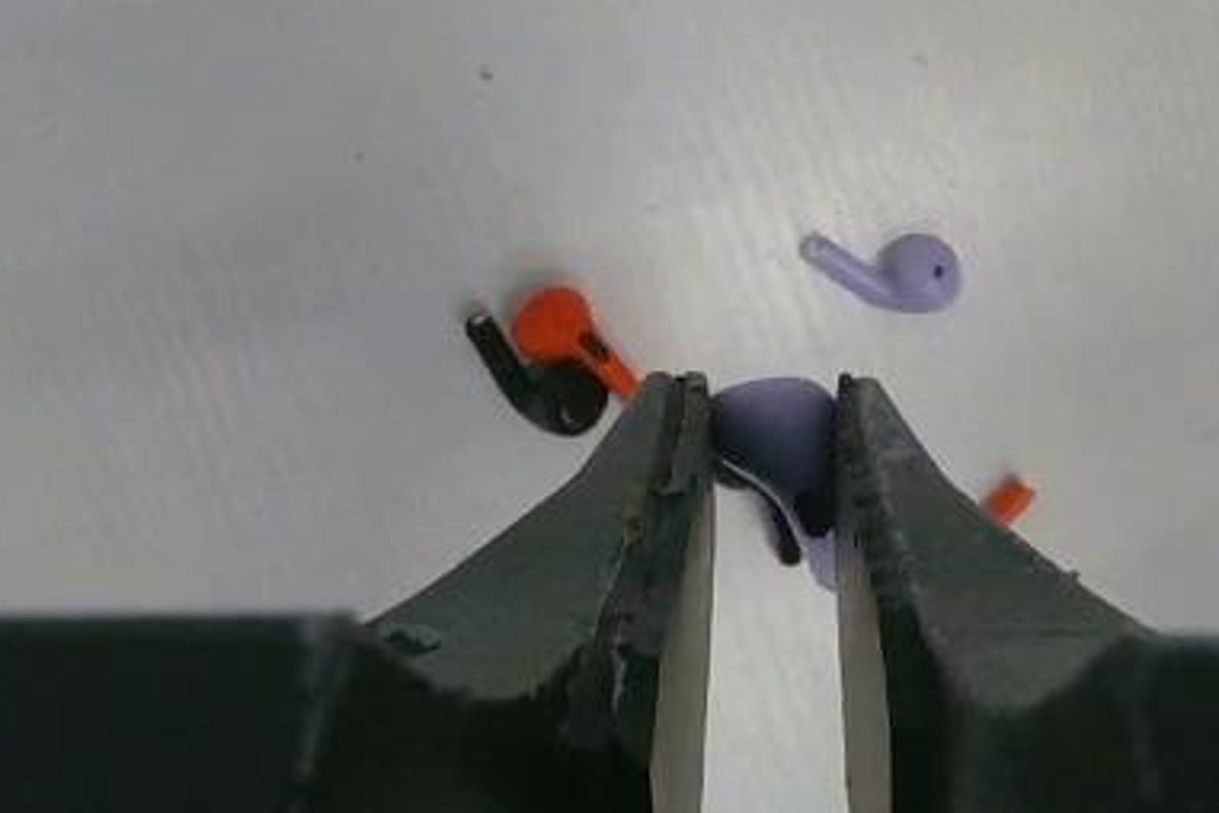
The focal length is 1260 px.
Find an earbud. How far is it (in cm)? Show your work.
Pixel: (913, 280)
Edge pixels: (827, 273), (958, 273)
Apparent span = 958 - 827 = 131 px
True span ≈ 2.8 cm
Depth = focal length * true span / apparent span = 1260 * 2.8 / 131 = 26.9 cm
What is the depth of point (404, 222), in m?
0.251
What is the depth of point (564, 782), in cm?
6.1
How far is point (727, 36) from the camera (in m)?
0.260
